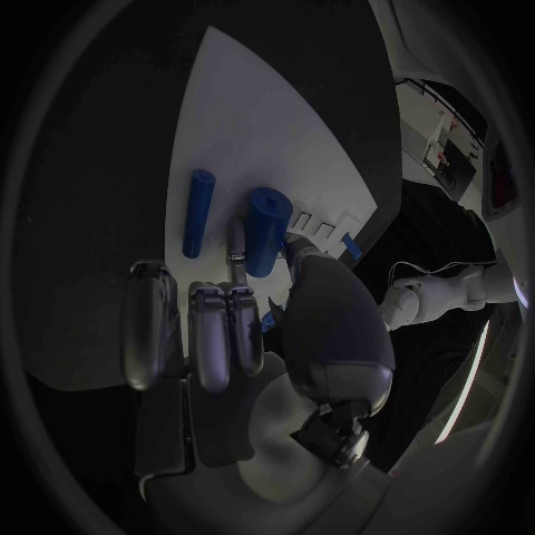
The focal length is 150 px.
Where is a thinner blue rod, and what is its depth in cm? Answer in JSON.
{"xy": [196, 213], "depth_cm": 8.3}
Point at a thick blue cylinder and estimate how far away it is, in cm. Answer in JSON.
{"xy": [266, 229], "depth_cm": 10.3}
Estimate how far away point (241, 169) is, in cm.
9.6
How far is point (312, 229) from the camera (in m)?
0.168
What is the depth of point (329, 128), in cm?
10.5
